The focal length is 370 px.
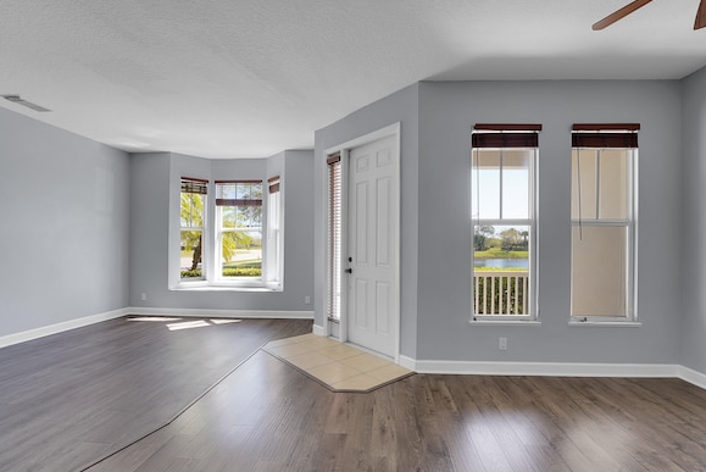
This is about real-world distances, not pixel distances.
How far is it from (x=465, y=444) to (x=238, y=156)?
5.78m

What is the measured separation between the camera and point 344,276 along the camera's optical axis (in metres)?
4.58

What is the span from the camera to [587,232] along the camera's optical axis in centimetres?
355

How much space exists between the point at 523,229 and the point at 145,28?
11.6ft

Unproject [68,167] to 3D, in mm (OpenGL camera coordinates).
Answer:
(-3902, 935, -5306)

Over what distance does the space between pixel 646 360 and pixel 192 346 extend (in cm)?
476

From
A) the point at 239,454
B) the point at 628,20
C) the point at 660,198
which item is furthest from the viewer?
the point at 660,198

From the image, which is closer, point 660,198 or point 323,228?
point 660,198

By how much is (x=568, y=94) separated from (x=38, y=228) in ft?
20.7

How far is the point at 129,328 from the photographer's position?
17.6ft

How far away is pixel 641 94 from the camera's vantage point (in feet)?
11.3

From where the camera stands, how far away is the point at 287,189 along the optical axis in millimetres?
6088

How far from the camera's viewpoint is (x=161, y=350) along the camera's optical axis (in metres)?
4.30

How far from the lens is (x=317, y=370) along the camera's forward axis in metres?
3.60

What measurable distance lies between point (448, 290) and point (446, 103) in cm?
179

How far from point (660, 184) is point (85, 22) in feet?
16.0

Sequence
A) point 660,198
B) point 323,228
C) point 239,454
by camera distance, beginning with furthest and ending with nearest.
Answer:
1. point 323,228
2. point 660,198
3. point 239,454

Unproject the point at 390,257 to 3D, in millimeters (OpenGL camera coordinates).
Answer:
(410, -238, -3981)

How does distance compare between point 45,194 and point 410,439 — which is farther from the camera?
point 45,194

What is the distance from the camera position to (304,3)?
2451 millimetres

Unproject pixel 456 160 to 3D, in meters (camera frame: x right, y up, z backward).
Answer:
(0.99, 0.72, -3.54)

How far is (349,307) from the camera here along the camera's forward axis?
15.2 feet

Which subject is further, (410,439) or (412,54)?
(412,54)
